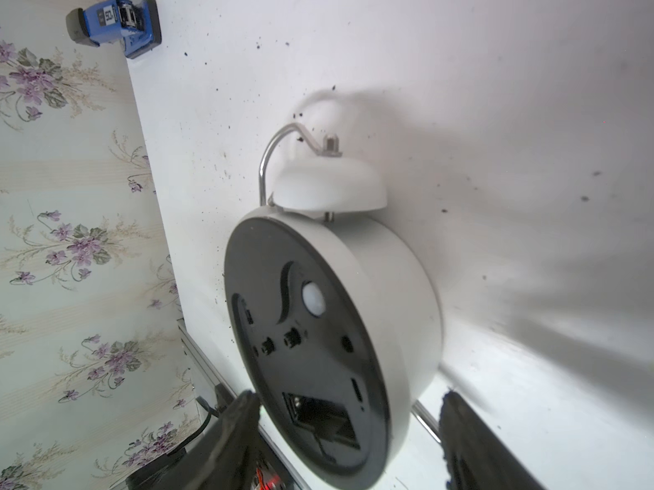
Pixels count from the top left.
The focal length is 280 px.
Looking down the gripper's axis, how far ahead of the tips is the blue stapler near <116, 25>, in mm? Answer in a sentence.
Moving straight along its axis, the tool tip reaches the level of the blue stapler near <116, 25> after 274 mm.

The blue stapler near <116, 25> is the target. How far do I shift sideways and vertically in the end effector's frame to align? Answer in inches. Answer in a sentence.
To line the gripper up with the blue stapler near <116, 25> in its own frame, it should move 9.0 in left and 5.8 in up.

